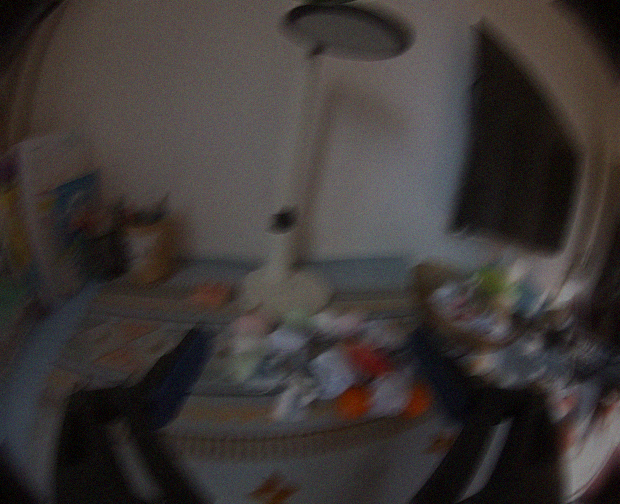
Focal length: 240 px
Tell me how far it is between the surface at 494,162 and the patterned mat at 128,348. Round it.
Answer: 30 in
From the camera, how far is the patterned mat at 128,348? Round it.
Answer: Maybe 10 in.
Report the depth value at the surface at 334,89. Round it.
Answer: I'd say 14 in.
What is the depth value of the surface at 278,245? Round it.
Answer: The surface at 278,245 sits about 16 in away.
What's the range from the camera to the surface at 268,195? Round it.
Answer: 17 in, roughly.
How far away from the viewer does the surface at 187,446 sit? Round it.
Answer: I'd say 6 in.
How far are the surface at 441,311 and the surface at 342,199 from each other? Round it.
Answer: Somewhere around 11 in.
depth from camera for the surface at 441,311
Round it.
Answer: About 12 in.
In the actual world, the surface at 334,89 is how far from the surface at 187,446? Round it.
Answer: The distance is about 23 in.
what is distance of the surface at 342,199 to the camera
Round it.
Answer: Roughly 19 in.
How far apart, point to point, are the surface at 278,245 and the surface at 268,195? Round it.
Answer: About 4 in apart.
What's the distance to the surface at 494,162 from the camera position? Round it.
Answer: The depth is 15 in.
